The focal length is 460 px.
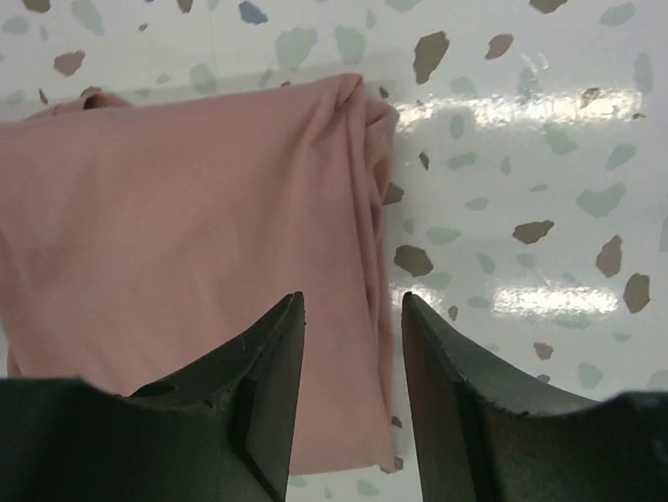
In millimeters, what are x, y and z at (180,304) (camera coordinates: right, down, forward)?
(-79, 27, 240)

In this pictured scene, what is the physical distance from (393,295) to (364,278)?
31mm

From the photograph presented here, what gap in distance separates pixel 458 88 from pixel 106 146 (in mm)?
171

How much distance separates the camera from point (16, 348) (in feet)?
0.881

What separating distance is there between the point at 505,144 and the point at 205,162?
14.3 cm

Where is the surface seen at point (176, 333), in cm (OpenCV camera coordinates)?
(-8.3, 4.3, 24.6)

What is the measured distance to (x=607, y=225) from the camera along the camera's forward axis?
0.217 m

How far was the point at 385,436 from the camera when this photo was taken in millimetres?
252

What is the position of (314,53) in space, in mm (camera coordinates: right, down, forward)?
(-10, -99, 229)

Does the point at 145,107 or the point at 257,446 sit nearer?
the point at 257,446

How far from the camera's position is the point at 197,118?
21.1cm

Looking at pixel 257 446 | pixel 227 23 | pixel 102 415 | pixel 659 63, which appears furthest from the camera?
pixel 227 23

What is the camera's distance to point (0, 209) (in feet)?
0.785

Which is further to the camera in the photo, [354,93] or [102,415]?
[354,93]

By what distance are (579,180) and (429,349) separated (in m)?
0.164

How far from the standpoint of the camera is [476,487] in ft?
0.201

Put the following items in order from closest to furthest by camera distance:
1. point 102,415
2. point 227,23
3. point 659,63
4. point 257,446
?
point 102,415 → point 257,446 → point 659,63 → point 227,23

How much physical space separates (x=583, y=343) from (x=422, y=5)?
0.188 metres

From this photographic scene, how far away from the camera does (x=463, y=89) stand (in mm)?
217

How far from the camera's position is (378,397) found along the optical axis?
24.6cm

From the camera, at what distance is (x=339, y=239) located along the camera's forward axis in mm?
222

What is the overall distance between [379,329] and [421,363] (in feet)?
0.454
